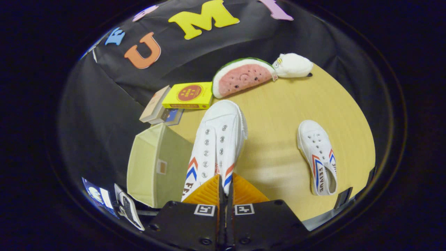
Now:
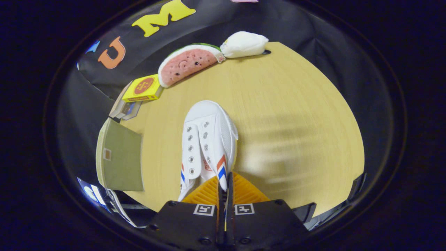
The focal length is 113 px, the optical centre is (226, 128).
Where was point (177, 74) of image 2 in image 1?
[236, 86]
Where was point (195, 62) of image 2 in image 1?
[255, 78]
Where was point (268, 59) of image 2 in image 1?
[313, 82]
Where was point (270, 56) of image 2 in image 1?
[314, 79]
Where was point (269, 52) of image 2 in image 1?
[311, 75]
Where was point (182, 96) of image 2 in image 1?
[246, 109]
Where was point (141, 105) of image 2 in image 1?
[183, 113]
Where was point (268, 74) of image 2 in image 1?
[316, 97]
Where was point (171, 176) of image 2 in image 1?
hidden
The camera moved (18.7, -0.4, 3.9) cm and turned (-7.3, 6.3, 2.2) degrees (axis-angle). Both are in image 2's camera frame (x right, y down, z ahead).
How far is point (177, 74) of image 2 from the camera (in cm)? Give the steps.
Same point in image 1: (236, 86)
Lens distortion: too large to triangulate
Estimated depth ≈ 37.2 cm
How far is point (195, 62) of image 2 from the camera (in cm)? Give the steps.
Same point in image 1: (255, 78)
Lens distortion: too large to triangulate
Estimated depth ≈ 35.5 cm
